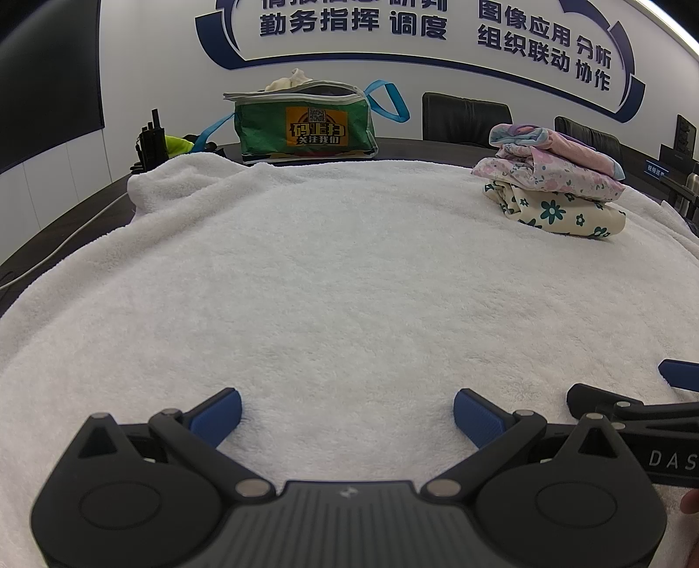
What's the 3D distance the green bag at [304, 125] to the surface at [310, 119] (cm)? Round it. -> 2 centimetres.
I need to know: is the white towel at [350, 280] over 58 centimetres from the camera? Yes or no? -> No.
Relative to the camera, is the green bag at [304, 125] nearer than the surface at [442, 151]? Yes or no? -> Yes.
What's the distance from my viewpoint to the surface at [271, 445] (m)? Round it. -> 0.13 metres.
